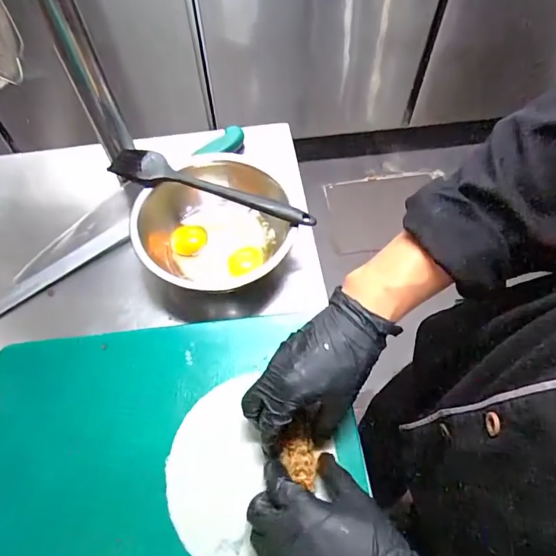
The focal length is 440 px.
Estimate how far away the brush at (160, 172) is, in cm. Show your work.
Edges: (119, 153), (311, 225)
Real size parallel to the image plane: about 22.9 cm
Size in pixels = sqrt((311 - 119)^2 + (225 - 153)^2) = 205 px
Distance = focal length * real size / size in pixels = 440 * 22.9 / 205 = 49.2 cm
